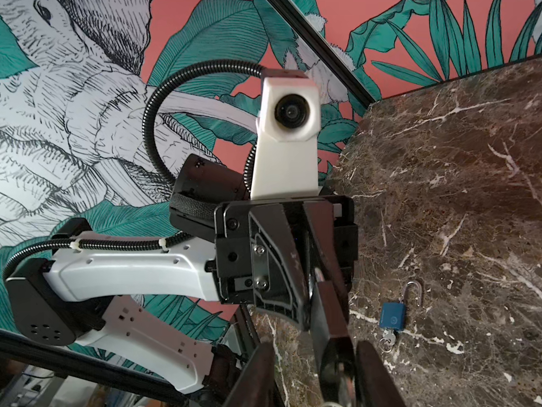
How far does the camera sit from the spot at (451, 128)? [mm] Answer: About 478 millimeters
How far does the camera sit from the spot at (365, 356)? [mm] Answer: About 76 millimeters
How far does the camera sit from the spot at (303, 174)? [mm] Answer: About 189 millimeters
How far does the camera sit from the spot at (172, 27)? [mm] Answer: About 707 millimeters
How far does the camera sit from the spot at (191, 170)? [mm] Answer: About 258 millimeters
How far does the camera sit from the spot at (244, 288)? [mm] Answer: About 202 millimeters
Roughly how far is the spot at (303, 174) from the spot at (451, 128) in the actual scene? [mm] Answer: About 454 millimeters
